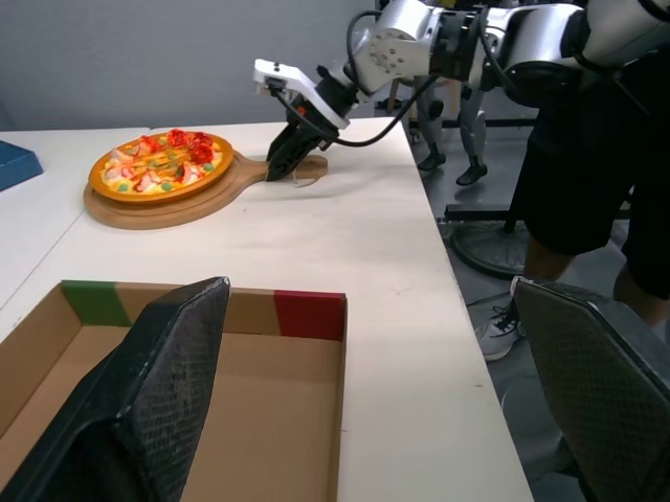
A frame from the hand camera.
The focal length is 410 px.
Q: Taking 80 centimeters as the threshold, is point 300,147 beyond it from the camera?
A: no
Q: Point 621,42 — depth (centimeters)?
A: 29.5 centimeters
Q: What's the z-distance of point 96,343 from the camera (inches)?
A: 12.5 inches
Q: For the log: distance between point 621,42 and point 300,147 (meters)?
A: 0.305 meters
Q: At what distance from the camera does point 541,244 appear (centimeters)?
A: 90.0 centimeters
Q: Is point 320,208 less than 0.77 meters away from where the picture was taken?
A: yes
